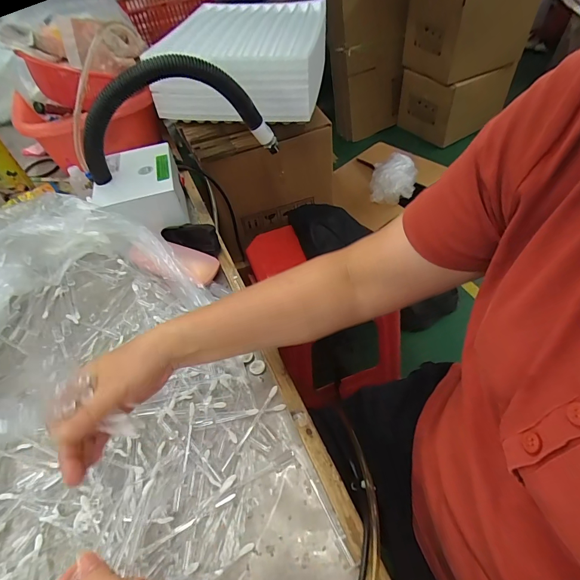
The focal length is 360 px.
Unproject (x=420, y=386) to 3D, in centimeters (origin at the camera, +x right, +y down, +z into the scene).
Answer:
(18.1, 13.4, 50.1)

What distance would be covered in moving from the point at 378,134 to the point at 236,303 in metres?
2.011

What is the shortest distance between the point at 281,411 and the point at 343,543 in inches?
5.57

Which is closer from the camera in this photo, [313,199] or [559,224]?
[559,224]

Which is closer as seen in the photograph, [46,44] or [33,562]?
[33,562]

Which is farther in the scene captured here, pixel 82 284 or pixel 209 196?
pixel 209 196

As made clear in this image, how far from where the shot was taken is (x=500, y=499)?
278mm

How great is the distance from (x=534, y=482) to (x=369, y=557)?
0.168 metres

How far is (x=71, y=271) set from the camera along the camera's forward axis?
59.8 cm

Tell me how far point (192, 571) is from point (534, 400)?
329 millimetres

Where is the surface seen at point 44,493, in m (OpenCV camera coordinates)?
(-0.262, 0.217, 0.389)

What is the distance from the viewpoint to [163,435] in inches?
16.55

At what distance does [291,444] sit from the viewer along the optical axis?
402mm

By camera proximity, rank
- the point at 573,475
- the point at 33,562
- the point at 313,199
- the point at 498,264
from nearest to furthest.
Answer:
the point at 573,475, the point at 498,264, the point at 33,562, the point at 313,199

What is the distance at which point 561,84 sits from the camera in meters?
0.211

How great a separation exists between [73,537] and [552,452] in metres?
0.428

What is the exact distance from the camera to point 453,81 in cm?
153.1

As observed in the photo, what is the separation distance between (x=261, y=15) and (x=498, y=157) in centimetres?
74.7

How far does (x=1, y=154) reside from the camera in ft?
2.319

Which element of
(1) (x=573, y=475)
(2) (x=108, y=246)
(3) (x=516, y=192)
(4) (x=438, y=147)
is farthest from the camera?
(4) (x=438, y=147)

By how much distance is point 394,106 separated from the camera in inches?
79.56

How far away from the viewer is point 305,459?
39.0 cm

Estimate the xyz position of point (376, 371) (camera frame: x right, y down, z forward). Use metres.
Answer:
(0.224, 0.210, 0.936)
